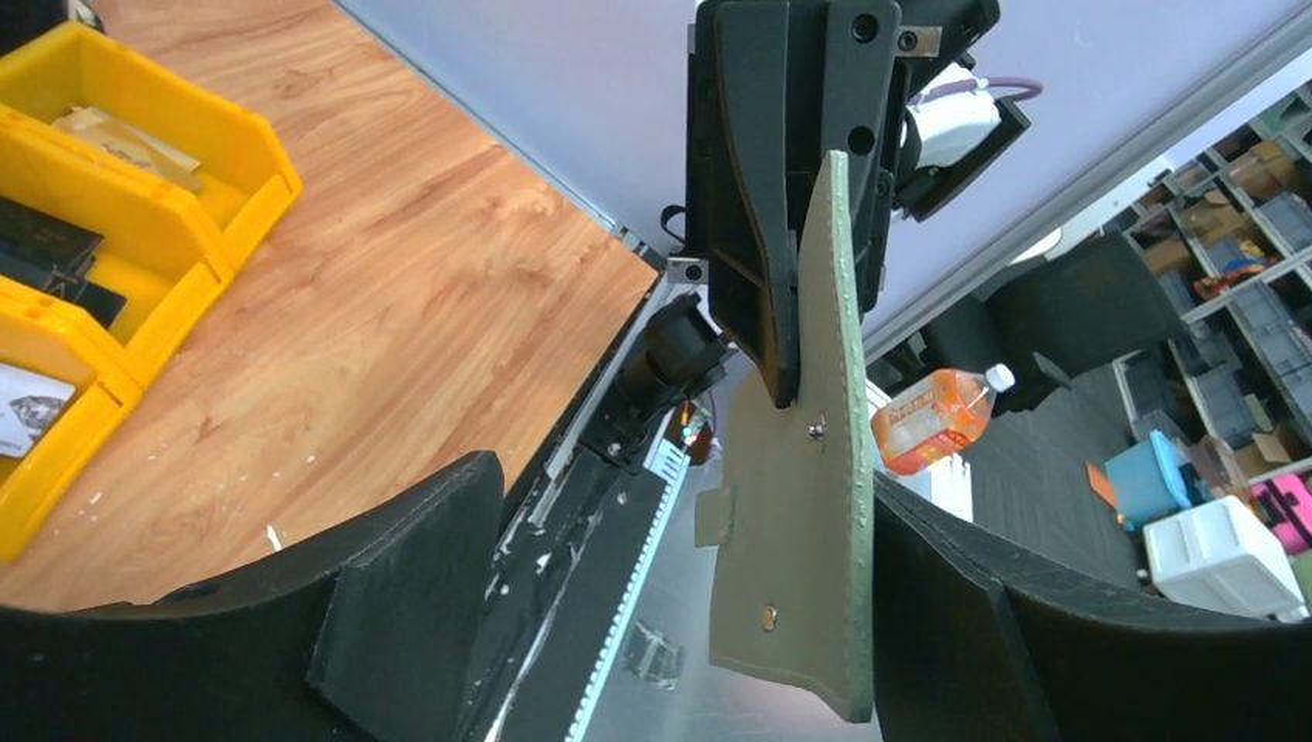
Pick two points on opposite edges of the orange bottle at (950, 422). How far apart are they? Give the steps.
Real size ≈ 10.0 cm
Endpoints: (927, 377), (963, 447)
Size in the image = √((963 - 927)² + (447 - 377)²) = 79 px
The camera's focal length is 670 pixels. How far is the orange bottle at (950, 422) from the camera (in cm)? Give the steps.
Depth = focal length × real size / size in the image = 670 × 10.0 / 79 = 84.8 cm
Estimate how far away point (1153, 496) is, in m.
3.32
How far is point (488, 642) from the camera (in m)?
0.51
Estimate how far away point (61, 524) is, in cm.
39.7
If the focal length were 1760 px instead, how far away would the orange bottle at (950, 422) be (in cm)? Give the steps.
Depth = focal length × real size / size in the image = 1760 × 10.0 / 79 = 222.8 cm
